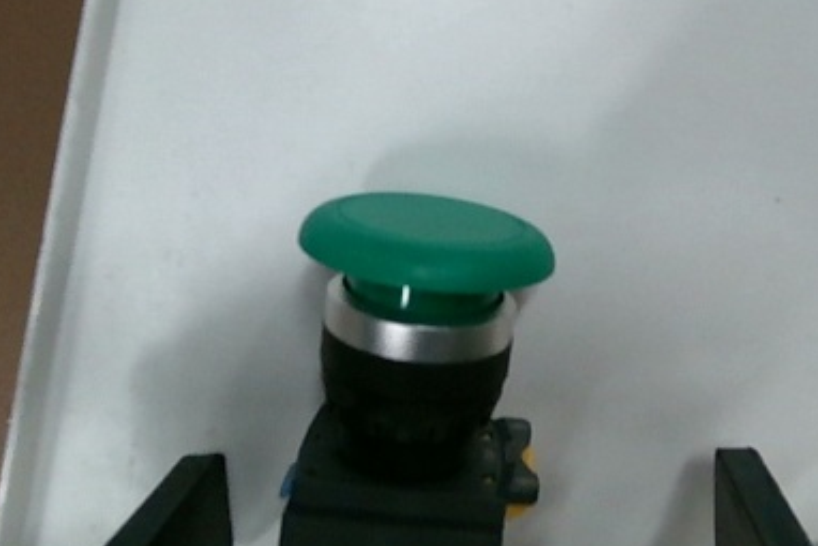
Input: Is the fingertip distance to the round green-capped push button shorter than 0.03 m? Reply YES or NO.
Output: NO.
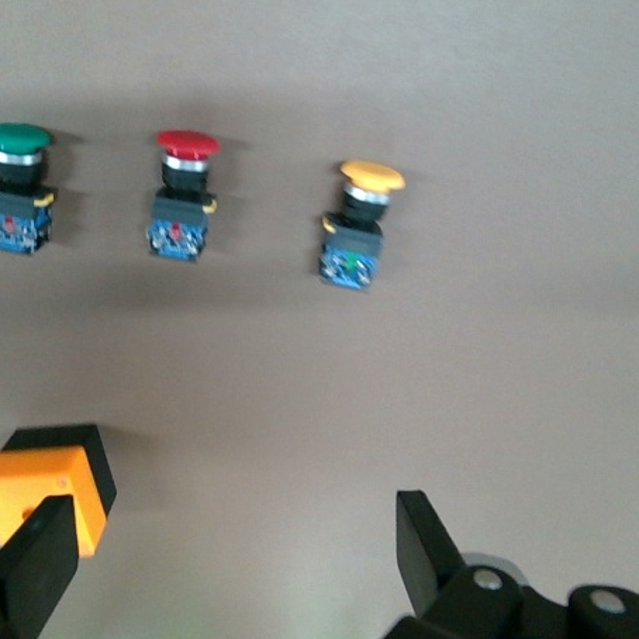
Input: Is the fingertip distance to the round green-capped push button at [13, 138] shorter than 0.4 m? Reply YES or NO.
Output: YES.
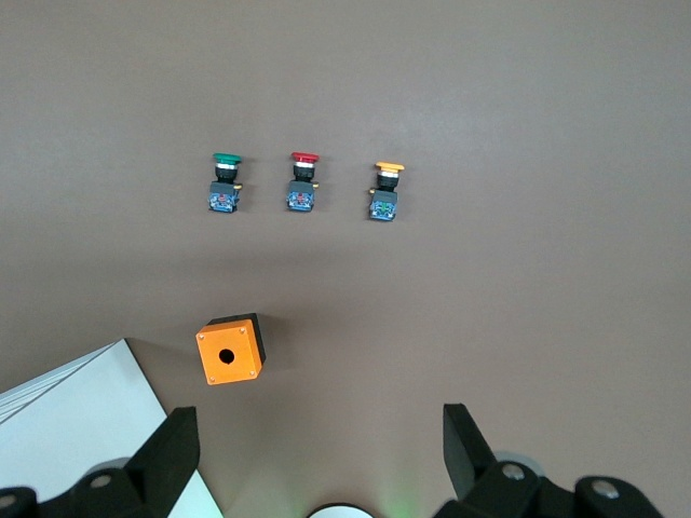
Input: Is the fingertip distance to the red-capped button shorter than 0.2 m? Reply YES or NO.
Output: NO.
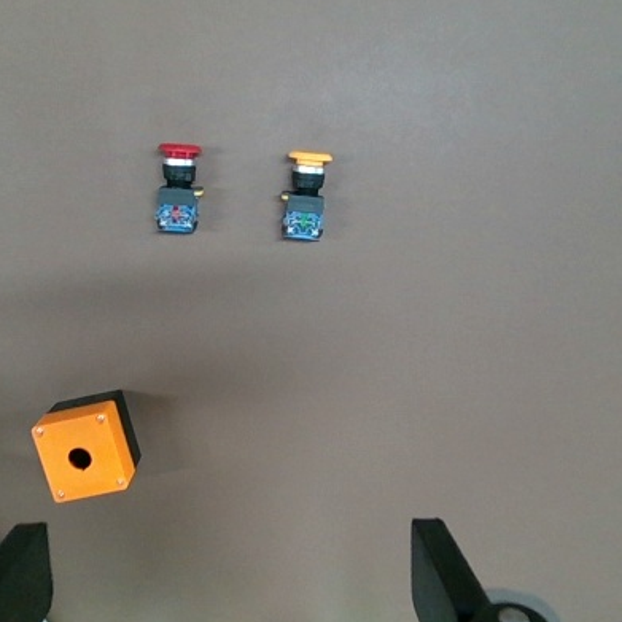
Input: Is the fingertip distance to the red-capped button shorter than 0.2 m? Reply YES or NO.
Output: NO.
